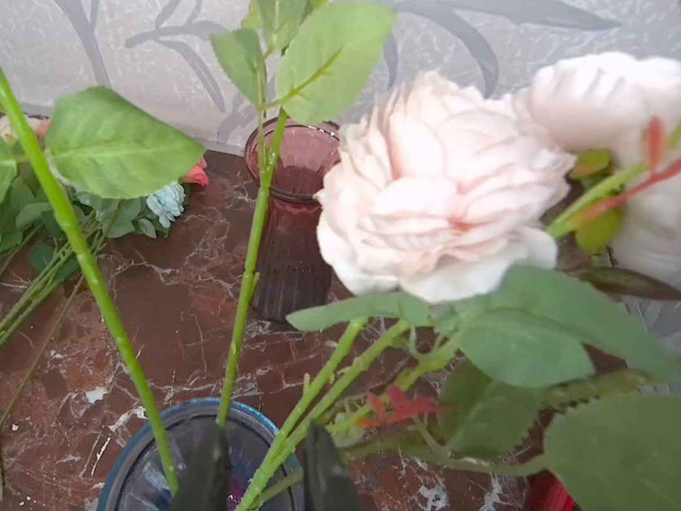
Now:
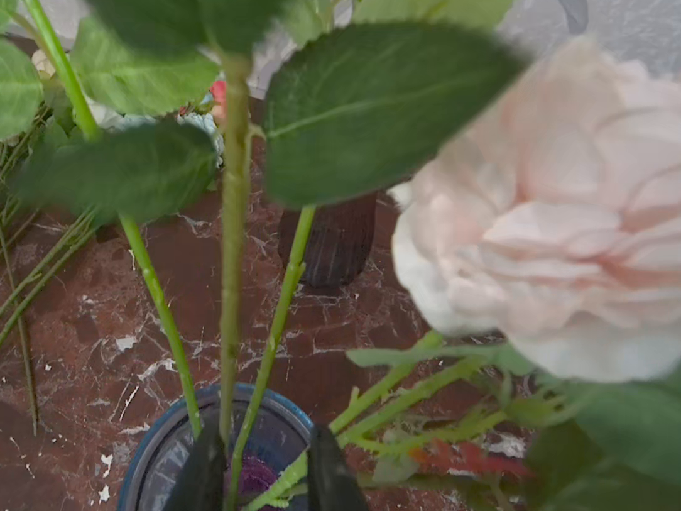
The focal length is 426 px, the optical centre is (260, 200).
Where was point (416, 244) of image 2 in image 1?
[332, 228]
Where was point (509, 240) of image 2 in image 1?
[390, 211]
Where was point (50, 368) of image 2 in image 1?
[17, 428]
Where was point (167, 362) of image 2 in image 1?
[138, 411]
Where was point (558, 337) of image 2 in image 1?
[431, 276]
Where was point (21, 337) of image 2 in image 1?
out of view
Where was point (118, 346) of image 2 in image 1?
[88, 398]
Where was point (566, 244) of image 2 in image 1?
[426, 207]
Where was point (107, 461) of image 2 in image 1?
out of view
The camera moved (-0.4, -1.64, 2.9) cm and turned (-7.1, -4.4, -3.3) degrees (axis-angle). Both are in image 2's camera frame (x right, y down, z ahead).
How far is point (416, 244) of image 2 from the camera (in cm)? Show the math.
Same point in image 1: (332, 228)
Lens distortion: small
Corrected for the turn = (332, 228) rotated by (7.1, 4.4, 3.3) degrees = (366, 180)
Parallax in y = 180 − 244 = -64 px
Pixels from centre = 180 − 200 = -20 px
Depth = (focal length × move down − pixels from centre × move ahead) / parallax = (426 × (-1.64) − (-20) × 2.9) / (-64) = (-698.64 − (-58)) / (-64) = -640.64 / (-64) = 10.0 cm
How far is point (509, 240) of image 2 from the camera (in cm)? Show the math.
Same point in image 1: (390, 211)
Lens distortion: small
Corrected for the turn = (390, 211) rotated by (7.1, 4.4, 3.3) degrees = (428, 166)
Parallax in x = 428 − 509 = -81 px
Pixels from centre = 428 − 260 = 168 px
Depth = (focal length × move right − pixels from centre × move ahead) / parallax = (426 × (-0.4) − 168 × 2.9) / (-81) = (-170.4 − 487.2) / (-81) = -657.6 / (-81) = 8.1 cm
